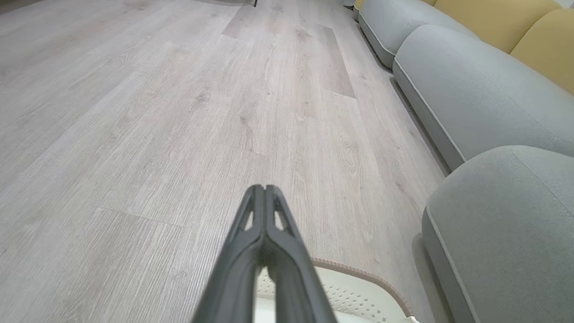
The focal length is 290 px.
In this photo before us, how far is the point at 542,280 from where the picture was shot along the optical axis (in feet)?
1.423

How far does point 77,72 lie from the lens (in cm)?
90.0

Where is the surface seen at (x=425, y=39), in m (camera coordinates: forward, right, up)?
(1.500, 0.721, 0.642)

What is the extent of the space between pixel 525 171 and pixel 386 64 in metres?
1.519

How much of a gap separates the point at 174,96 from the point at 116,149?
1.062 ft

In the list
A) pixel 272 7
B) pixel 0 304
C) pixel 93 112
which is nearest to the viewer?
pixel 0 304

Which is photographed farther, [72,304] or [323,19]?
[323,19]

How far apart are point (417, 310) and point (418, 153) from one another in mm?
700

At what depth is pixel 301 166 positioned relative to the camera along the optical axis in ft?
2.901

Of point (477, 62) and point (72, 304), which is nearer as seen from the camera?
point (72, 304)

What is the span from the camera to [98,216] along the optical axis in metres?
0.562

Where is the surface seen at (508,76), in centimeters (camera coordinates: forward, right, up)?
(105.7, 81.5, 31.4)

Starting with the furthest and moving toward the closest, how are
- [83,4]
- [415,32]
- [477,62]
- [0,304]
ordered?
[415,32], [83,4], [477,62], [0,304]

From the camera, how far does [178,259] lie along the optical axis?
0.549m

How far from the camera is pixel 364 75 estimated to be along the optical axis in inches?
66.68

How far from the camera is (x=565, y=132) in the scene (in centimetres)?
78.7

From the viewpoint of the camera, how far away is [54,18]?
44.60 inches

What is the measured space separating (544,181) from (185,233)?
2.255ft

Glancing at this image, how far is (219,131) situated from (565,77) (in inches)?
63.04

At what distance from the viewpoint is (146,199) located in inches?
24.77

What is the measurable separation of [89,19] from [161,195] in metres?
1.104

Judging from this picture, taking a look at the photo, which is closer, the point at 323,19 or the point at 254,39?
the point at 254,39

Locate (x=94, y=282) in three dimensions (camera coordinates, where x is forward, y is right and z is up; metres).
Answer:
(0.471, -0.337, -0.213)
